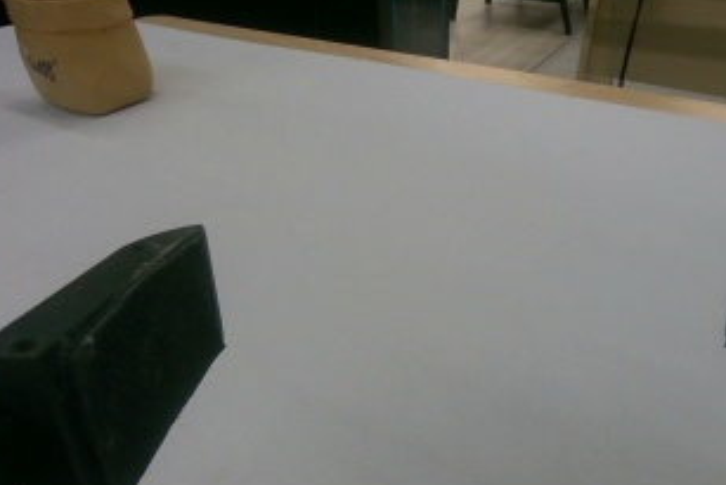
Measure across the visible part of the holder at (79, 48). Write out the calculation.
Physical size ≈ 7.8 cm
Edge pixels: (25, 62), (135, 25)
Size in the image = √((135 − 25)² + (62 − 25)²) = 116 px
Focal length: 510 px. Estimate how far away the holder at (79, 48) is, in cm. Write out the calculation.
Depth = focal length × physical size / size in the image = 510 × 7.8 / 116 = 34.3 cm
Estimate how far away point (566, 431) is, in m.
0.168
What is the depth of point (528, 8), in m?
3.657
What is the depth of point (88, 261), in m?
0.237
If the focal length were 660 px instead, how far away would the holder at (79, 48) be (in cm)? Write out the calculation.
Depth = focal length × physical size / size in the image = 660 × 7.8 / 116 = 44.4 cm
